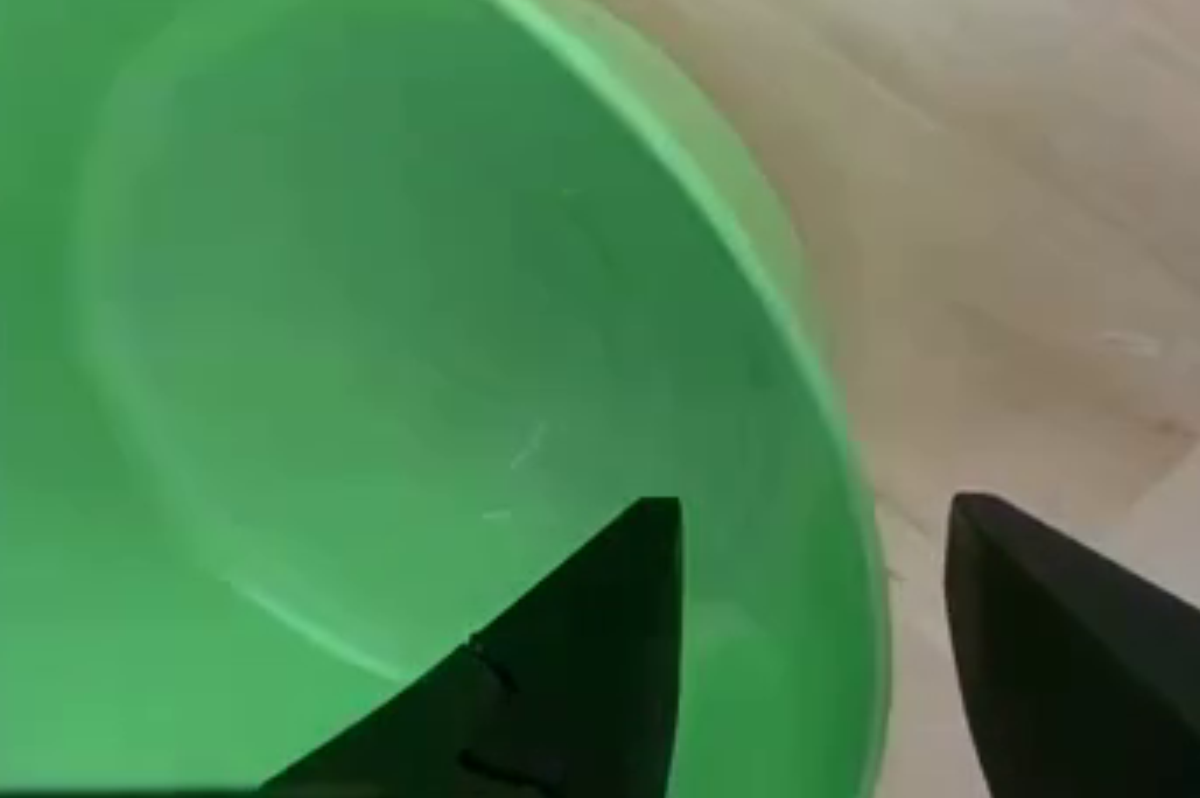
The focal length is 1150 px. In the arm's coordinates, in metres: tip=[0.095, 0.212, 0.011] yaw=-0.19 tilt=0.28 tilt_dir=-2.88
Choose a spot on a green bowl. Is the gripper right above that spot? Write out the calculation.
Green bowl: pixel (211, 260)
Going straight down, the gripper lands at: (871, 466)
Error right in the image ≈ -0.076 m
Error up in the image ≈ 0.017 m
Image right, in the arm's axes = (cos(yaw), sin(yaw)) = (cos(-0.19), sin(-0.19)) = (0.982, -0.189)
Image up, in the arm's axes = (-sin(yaw), cos(yaw)) = (0.189, 0.982)
Move = error right × image right + error up × image up = -0.076 × (0.982, -0.189) + 0.017 × (0.189, 0.982) = (-0.071, 0.031) m
Target = tip + move = (0.095, 0.212) + (-0.071, 0.031) = (0.024, 0.243) m
Distance to move = √((-0.071)² + 0.031²) = 0.077 m
Lined up (within 0.02 m)? 0.077 ≥ 0.02, so no
